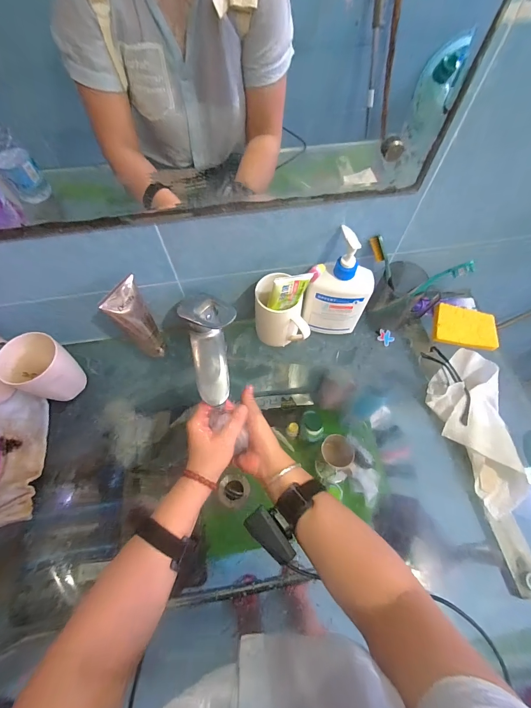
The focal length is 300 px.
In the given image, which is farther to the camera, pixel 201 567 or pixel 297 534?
pixel 201 567

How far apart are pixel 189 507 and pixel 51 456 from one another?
0.238 m

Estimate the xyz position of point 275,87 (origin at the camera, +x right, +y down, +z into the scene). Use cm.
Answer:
(2.1, -57.1, 65.0)

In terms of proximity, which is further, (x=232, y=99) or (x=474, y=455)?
(x=232, y=99)

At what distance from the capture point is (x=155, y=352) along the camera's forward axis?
51.8 centimetres

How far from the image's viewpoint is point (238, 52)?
59.2 centimetres

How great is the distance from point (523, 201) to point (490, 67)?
0.718ft

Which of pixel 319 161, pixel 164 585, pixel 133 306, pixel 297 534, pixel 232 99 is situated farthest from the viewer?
pixel 319 161

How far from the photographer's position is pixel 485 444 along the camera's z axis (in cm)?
43.7

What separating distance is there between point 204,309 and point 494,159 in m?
0.395

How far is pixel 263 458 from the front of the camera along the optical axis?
0.436 metres

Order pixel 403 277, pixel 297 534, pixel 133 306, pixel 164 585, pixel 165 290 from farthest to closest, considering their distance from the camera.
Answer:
pixel 403 277 > pixel 165 290 > pixel 133 306 > pixel 297 534 > pixel 164 585

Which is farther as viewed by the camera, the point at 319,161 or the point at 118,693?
the point at 319,161

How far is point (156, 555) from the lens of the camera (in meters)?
0.343

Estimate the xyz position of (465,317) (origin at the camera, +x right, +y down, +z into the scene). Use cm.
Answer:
(36.4, -6.6, 55.2)

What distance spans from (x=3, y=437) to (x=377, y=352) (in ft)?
2.038

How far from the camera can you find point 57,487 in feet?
1.456

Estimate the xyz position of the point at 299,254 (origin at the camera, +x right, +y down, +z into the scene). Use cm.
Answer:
(4.9, -14.1, 42.8)

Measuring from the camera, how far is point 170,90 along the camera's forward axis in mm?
616

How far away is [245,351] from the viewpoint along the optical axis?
1.756ft

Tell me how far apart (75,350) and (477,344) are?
2.322 feet

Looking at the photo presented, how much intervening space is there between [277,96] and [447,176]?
50.2 centimetres

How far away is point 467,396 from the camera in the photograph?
46.0cm
